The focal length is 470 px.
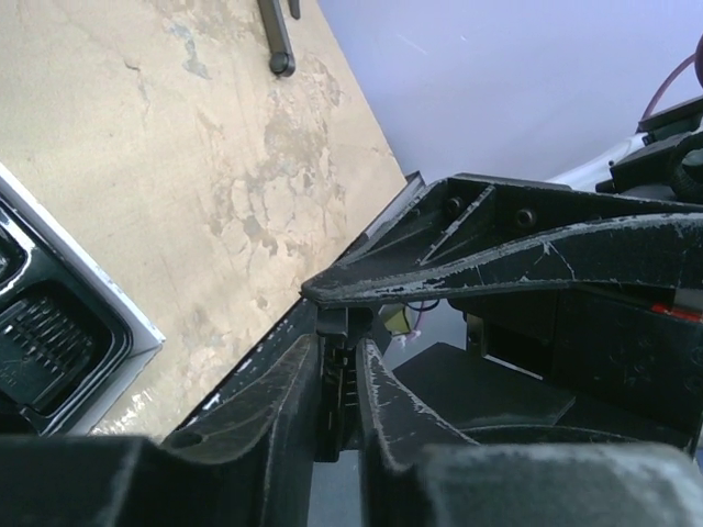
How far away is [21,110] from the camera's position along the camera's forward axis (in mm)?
316

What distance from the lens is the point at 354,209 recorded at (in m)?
0.639

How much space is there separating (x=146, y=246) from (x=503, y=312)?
28.9cm

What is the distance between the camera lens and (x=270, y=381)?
102 mm

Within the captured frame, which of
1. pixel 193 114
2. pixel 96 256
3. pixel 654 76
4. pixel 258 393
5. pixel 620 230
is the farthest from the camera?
pixel 654 76

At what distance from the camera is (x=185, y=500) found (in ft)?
0.138

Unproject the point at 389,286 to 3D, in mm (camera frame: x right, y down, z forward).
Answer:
(12, 7, 145)

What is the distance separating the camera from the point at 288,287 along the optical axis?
1.580ft

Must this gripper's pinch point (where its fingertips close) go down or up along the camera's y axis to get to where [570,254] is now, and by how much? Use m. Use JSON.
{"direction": "up", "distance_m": 0.028}

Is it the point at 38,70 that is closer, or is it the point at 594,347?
the point at 594,347

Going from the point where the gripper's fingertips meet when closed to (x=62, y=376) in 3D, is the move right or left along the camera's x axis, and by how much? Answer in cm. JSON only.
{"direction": "left", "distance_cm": 14.4}

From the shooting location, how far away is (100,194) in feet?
1.132

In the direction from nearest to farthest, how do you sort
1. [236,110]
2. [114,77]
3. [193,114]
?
1. [114,77]
2. [193,114]
3. [236,110]

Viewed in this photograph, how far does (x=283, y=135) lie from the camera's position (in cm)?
55.7

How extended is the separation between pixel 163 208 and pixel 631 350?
1.140 ft

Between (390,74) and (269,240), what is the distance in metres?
0.440

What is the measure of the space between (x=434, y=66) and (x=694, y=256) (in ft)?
2.279

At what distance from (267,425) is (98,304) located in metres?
0.224

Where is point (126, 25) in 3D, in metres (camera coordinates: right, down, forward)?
(-0.195, -0.207, 0.412)

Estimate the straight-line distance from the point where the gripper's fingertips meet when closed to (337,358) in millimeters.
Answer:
7

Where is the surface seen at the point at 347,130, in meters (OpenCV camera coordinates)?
(-0.005, -0.195, 0.691)

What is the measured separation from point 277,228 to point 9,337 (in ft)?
0.951

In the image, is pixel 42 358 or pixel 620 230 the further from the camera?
pixel 42 358

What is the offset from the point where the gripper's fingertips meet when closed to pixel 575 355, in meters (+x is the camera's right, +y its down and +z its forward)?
(0.081, 0.006, 0.009)

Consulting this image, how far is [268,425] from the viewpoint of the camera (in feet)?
0.257

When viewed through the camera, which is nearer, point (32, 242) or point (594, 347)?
point (594, 347)

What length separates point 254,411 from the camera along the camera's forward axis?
0.085 meters
